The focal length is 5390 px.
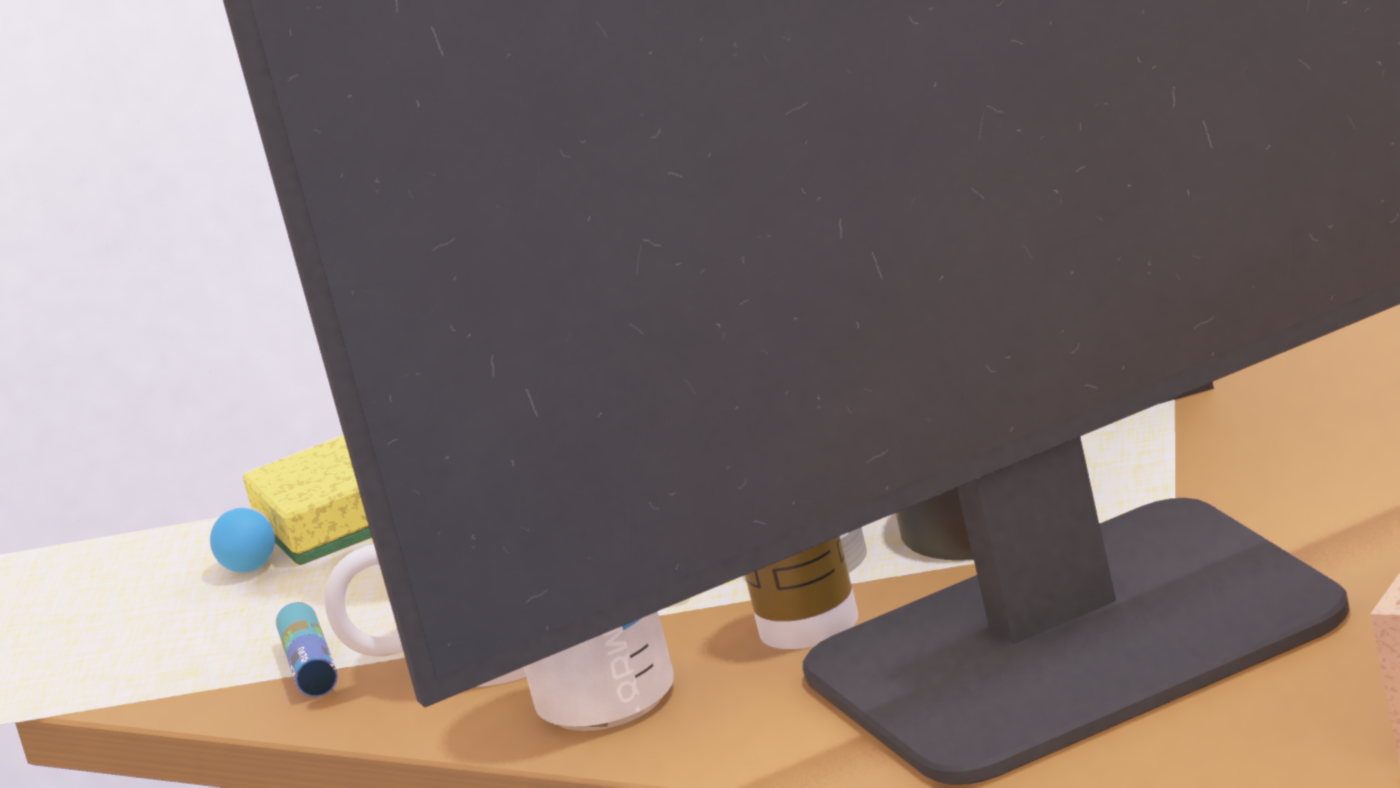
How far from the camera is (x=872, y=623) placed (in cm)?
253.9

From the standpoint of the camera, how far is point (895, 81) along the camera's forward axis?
236.4 centimetres

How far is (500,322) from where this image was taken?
231.8cm

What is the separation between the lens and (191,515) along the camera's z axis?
3.204 m

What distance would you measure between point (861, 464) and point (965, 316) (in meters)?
0.081

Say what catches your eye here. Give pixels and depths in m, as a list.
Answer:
- ball (242,540): 2.753 m
- monitor (825,316): 2.384 m

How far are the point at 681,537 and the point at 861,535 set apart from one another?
0.254 m

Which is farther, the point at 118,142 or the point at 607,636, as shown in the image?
the point at 118,142

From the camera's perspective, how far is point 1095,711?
7.909 feet

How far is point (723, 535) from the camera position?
2.394 meters

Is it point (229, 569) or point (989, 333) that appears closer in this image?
point (989, 333)

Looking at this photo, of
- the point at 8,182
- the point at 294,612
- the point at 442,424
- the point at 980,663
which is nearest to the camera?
the point at 442,424

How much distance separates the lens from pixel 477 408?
232.5 centimetres

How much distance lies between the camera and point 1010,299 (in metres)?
2.421

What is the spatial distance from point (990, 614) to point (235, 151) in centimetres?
86.6

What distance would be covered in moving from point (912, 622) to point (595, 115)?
0.349 meters

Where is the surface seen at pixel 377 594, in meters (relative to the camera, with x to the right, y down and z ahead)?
(-0.162, 0.101, 2.714)

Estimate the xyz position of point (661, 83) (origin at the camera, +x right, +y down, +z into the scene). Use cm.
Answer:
(-1.7, -13.3, 231.7)
